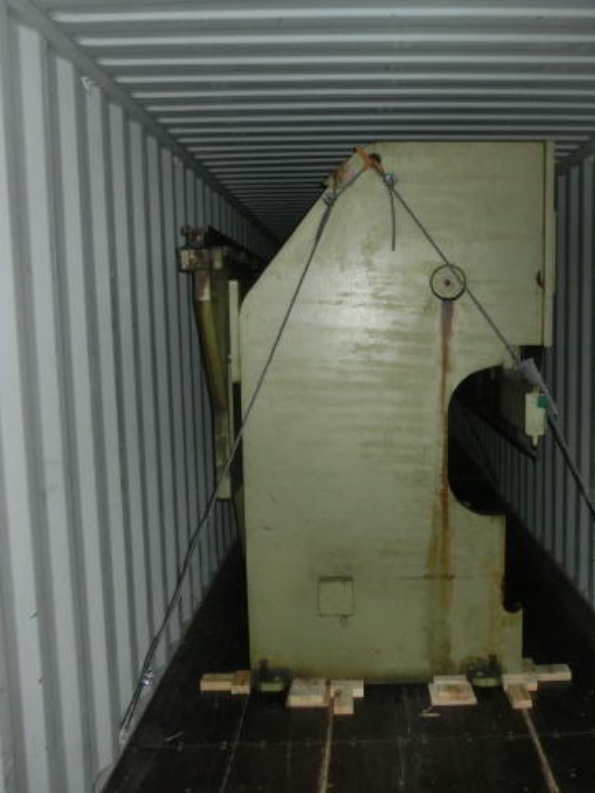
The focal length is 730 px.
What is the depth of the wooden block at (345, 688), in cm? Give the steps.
Endpoints: (330, 689), (364, 689)
True size ≈ 15.7 cm
Size in the image = 364 - 330 = 34 px
Distance from the camera = focal length · true size / size in the image = 730 · 15.7 / 34 = 337.1 cm
